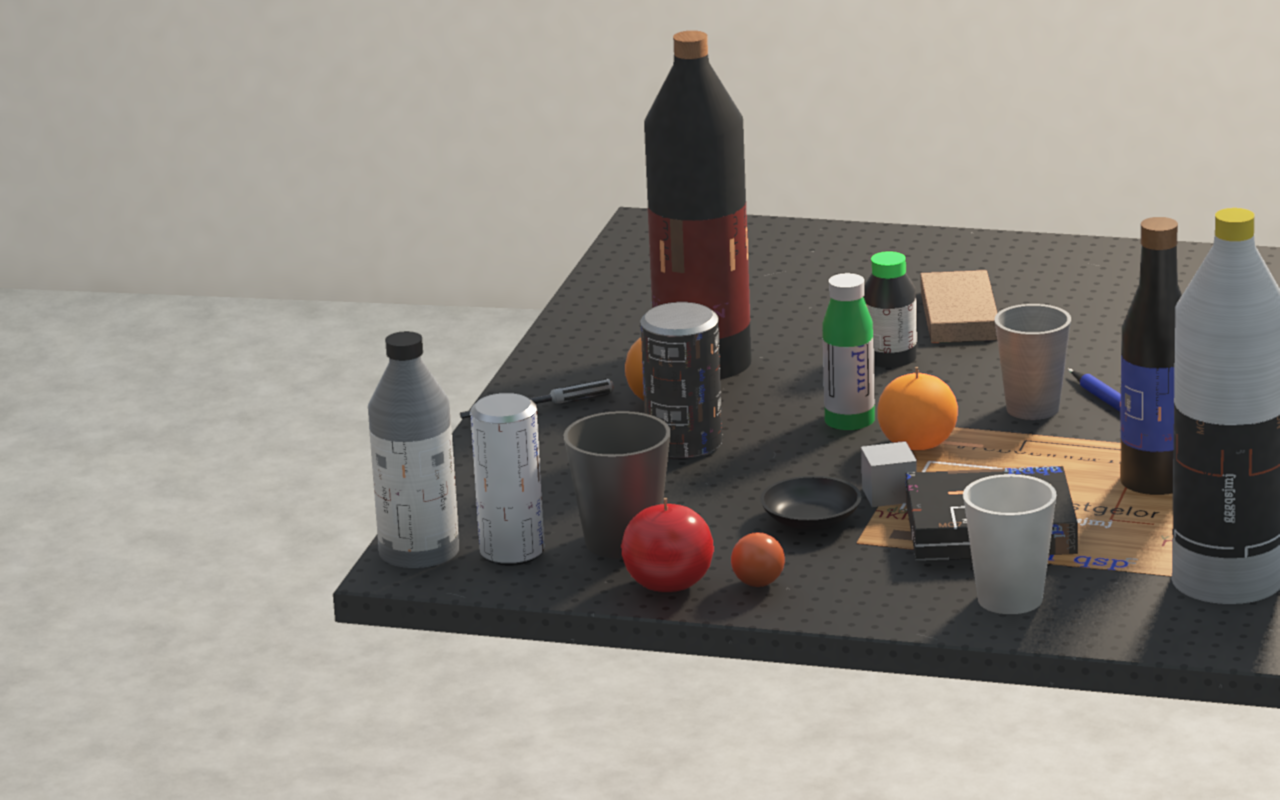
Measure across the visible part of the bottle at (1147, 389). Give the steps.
Real span ≈ 23.7 cm
Opposite edges: (1143, 493), (1155, 217)
Apparent span = sqrt((1155 - 1143)^2 + (493 - 217)^2) = 276 px
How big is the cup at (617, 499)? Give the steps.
Real span ≈ 12.2 cm
Opposite edges: (617, 412), (617, 557)
Apparent span = 557 - 412 = 145 px
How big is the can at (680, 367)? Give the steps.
Real span ≈ 13.4 cm
Opposite edges: (678, 303), (685, 459)
Apparent span = sqrt((685 - 678)^2 + (459 - 303)^2) = 156 px
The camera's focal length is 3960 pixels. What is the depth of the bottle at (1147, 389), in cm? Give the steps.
Depth = focal length * real span / apparent span = 3960 * 23.7 / 276 = 340.0 cm
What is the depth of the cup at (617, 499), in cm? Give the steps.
Depth = focal length * real span / apparent span = 3960 * 12.2 / 145 = 333.2 cm
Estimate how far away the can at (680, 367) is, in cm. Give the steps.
Depth = focal length * real span / apparent span = 3960 * 13.4 / 156 = 340.2 cm
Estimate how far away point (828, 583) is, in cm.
317.1
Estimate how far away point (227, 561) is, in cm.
523.8
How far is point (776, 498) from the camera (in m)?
3.29
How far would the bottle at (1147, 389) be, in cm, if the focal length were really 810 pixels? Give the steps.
Depth = focal length * real span / apparent span = 810 * 23.7 / 276 = 69.6 cm
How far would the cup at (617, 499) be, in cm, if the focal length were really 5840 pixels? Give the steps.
Depth = focal length * real span / apparent span = 5840 * 12.2 / 145 = 491.4 cm
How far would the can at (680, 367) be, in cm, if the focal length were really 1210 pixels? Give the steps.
Depth = focal length * real span / apparent span = 1210 * 13.4 / 156 = 103.9 cm
